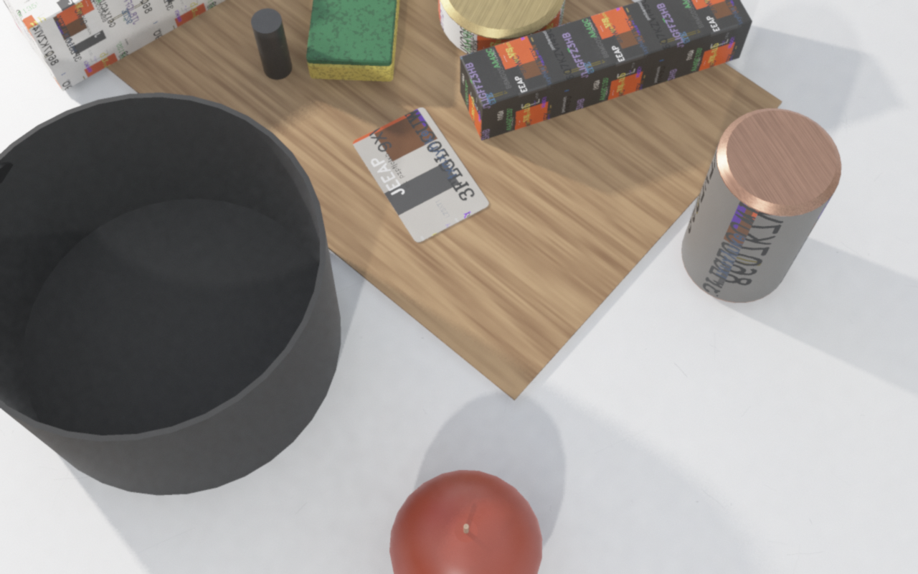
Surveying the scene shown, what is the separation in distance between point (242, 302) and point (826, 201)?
345 mm

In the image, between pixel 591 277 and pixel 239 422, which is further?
pixel 591 277

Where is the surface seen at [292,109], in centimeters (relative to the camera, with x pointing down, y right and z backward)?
(-11.7, -11.0, -78.0)

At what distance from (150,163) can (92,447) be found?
0.652ft

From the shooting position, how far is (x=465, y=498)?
60.1 centimetres

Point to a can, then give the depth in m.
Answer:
[759, 203], 0.616 m

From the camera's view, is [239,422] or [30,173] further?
[30,173]

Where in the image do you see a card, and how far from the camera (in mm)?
(420, 174), 758 mm

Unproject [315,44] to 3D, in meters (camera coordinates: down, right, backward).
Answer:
(-0.158, -0.094, -0.772)

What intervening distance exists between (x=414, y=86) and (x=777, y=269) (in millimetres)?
268

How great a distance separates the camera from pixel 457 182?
2.478 ft

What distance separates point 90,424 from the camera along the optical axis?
68.9cm

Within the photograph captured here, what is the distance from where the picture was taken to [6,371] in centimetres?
66.8

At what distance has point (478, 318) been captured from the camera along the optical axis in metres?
0.717

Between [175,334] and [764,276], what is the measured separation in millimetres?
352

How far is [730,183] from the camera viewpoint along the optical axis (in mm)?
622

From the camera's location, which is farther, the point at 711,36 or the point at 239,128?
the point at 711,36

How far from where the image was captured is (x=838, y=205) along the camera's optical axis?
75.2cm

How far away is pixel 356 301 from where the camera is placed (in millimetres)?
725
